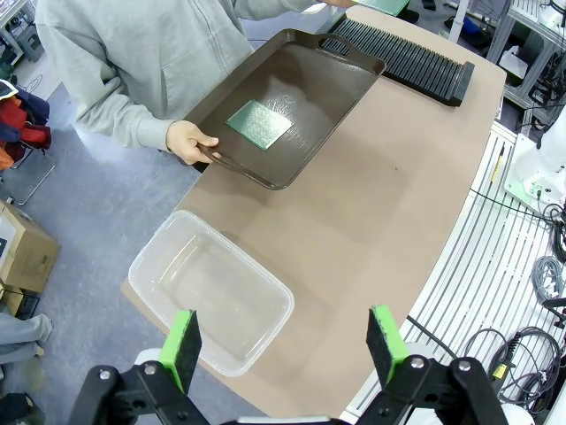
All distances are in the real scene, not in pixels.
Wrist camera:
[request] Judging from the image, how far is the spot at pixel (105, 299) from the spot at pixel (402, 251)?
[reply] I'd say 5.4 feet.
[request] Checking: how far is the spot at pixel (259, 369) from my camera right now?
[reply] Somewhere near 2.0 feet.
[request] What is the distance between the camera and the spot at pixel (105, 299)?
[reply] Somewhere near 5.3 feet.
[request] I'd like to know the distance between the spot at pixel (179, 189) and the spot at pixel (259, 369).
[reply] Approximately 4.5 feet.
[request] If I'm looking through this camera, how far away is the spot at pixel (179, 189)?
[reply] It's about 5.9 feet away.
[request] distance from camera to the spot at pixel (60, 215)?
[reply] Looks like 6.1 feet.
